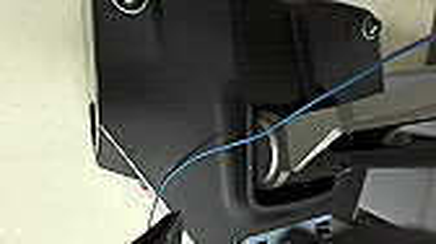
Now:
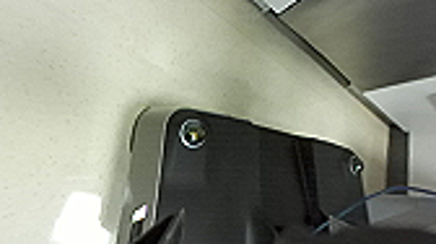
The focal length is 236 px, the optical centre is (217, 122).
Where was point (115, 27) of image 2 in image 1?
out of view
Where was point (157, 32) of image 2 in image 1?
out of view
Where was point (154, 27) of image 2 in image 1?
out of view
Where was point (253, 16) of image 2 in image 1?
out of view
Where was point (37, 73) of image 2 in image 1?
out of view
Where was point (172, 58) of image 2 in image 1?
out of view
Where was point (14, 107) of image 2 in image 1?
out of view
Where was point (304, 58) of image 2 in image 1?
out of view
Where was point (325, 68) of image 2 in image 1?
out of view
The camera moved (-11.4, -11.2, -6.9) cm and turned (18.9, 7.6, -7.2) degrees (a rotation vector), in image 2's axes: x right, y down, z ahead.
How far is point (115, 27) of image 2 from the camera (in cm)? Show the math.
Same point in image 1: out of view, so can't triangulate
Depth ~ 71.5 cm
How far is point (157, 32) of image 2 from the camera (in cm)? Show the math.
Same point in image 1: out of view, so can't triangulate
Depth ~ 77.9 cm
